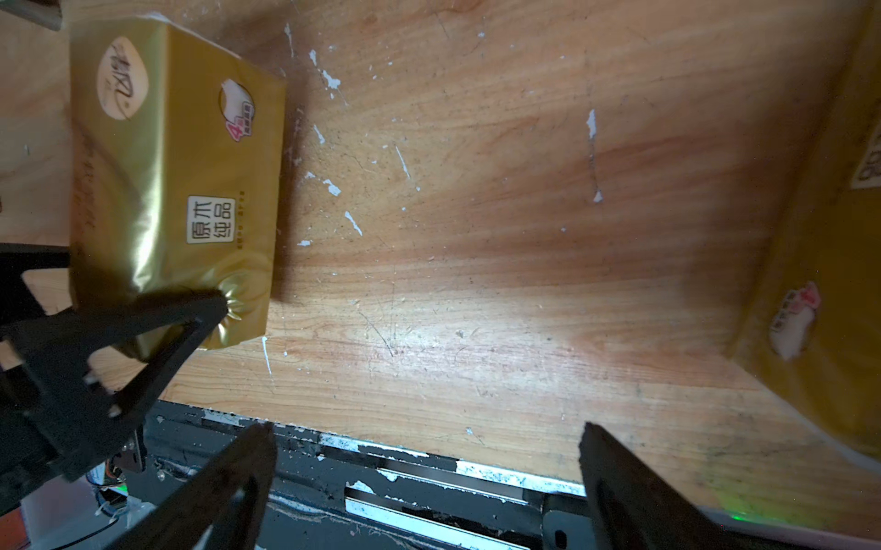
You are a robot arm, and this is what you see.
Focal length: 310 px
Could you estimate how far the outer gold pack at <179, 111> is from the fingertips of the gripper?
A. 58 mm
B. 33 mm
C. 179 mm
D. 102 mm
Answer: C
